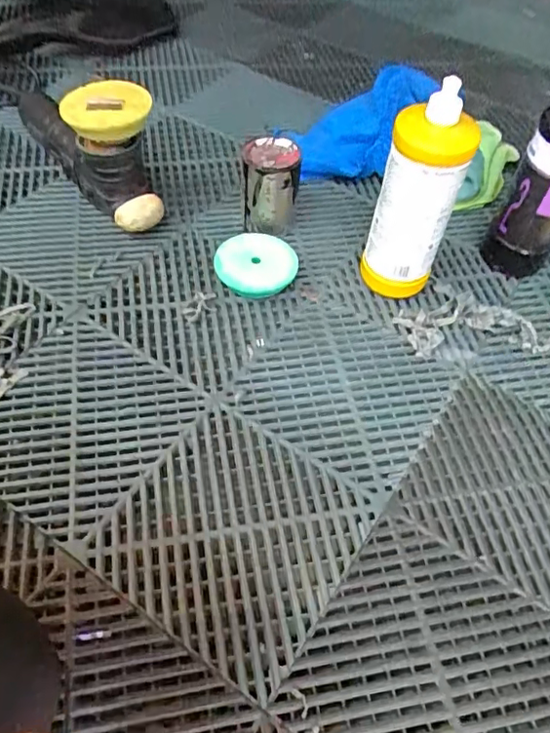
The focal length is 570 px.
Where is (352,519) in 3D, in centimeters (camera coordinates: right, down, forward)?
(7.0, 13.8, 51.7)

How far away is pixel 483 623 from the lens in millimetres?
475

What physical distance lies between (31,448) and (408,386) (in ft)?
1.26

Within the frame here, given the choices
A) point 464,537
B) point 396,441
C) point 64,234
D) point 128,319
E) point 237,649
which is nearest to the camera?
point 237,649

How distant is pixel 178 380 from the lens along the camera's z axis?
1.942 feet

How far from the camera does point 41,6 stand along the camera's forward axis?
1111 millimetres

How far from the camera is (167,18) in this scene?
3.005 feet

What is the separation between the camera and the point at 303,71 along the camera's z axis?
1.11 meters

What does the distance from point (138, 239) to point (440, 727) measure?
59.8 cm

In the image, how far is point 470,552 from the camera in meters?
0.51

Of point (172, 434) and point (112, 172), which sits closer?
point (172, 434)

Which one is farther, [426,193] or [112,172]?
[112,172]

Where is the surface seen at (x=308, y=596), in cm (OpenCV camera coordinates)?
(2.8, 19.2, 47.7)

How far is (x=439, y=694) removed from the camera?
0.44m

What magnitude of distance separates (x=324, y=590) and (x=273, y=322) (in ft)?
1.01

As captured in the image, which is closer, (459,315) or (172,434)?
(172,434)

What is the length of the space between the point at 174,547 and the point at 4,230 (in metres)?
0.49

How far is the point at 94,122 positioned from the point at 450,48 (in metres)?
0.75

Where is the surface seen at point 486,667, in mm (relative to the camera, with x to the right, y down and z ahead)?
(169, 240, 455)

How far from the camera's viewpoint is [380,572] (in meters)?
0.49

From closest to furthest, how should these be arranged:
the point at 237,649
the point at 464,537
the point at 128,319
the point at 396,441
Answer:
the point at 237,649, the point at 464,537, the point at 396,441, the point at 128,319

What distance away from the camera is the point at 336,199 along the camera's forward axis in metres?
0.80

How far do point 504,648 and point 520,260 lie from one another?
471mm
